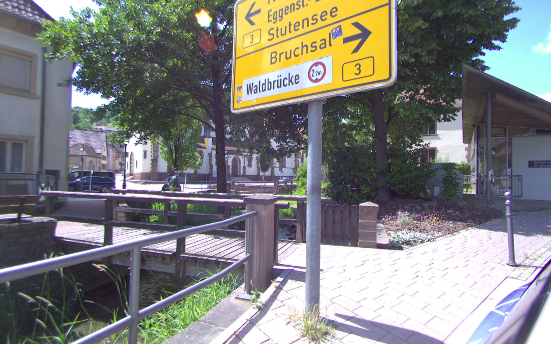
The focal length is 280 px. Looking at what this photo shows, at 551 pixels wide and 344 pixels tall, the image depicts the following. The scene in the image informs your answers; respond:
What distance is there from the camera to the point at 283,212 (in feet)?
56.1

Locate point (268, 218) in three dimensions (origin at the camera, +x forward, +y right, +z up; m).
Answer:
(18.52, -0.23, -3.14)

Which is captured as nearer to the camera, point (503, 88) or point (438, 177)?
point (503, 88)

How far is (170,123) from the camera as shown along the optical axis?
11439 millimetres

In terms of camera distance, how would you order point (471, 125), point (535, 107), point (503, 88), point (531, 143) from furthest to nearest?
point (471, 125) → point (531, 143) → point (535, 107) → point (503, 88)

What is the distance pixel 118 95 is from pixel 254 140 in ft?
30.5

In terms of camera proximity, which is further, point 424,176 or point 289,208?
point 289,208

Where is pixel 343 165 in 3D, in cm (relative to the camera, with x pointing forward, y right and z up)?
(1380, 346, 15)

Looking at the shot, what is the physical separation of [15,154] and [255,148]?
10170 mm

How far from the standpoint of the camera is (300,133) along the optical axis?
16.3 meters

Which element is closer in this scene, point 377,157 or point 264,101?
point 264,101

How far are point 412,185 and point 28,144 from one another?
14.6m

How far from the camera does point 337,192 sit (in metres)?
15.6

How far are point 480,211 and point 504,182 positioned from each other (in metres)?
7.39

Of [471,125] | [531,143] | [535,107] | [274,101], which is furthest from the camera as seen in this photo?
[471,125]

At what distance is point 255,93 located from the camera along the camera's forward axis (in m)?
2.98

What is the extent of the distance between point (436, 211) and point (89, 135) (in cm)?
8718

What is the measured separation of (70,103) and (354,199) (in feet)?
41.2

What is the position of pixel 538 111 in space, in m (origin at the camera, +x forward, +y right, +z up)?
(11.11, 10.40, 2.16)

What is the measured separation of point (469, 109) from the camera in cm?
1369

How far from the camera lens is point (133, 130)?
44.1 feet

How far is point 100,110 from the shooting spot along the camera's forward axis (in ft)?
28.5

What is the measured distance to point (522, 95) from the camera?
33.5ft
